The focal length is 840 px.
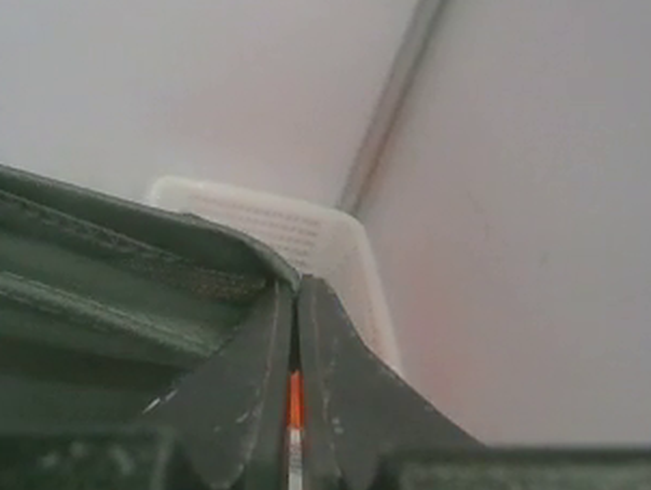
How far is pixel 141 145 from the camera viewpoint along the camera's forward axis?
98.6 centimetres

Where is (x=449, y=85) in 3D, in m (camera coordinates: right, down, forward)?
(0.127, -0.165, 0.862)

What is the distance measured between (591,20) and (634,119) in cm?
10.7

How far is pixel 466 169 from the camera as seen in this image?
79.4 cm

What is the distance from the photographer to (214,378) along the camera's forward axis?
0.092 metres

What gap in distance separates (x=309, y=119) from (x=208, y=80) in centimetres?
12.9

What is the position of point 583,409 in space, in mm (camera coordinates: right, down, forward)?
(171, 108, 572)

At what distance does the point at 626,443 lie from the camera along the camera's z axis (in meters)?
0.527

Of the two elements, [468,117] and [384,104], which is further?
[384,104]

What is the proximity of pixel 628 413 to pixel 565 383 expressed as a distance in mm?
68

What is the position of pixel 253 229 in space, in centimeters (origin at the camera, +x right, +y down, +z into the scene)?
(-8.9, -2.0, 103.0)

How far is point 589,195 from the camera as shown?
0.600 m

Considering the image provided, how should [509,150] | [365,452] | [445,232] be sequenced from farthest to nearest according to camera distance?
[445,232] → [509,150] → [365,452]

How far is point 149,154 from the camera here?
995 mm

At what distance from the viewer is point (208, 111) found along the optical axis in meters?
0.967

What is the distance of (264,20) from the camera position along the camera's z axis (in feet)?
2.964

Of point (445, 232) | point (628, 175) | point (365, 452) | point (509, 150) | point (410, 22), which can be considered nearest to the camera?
point (365, 452)

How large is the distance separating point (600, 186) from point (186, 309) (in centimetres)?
48.8

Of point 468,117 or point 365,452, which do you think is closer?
point 365,452

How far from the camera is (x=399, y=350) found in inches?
34.28

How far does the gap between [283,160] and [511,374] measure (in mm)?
459

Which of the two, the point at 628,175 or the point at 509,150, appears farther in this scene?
the point at 509,150

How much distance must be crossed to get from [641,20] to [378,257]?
1.518 feet
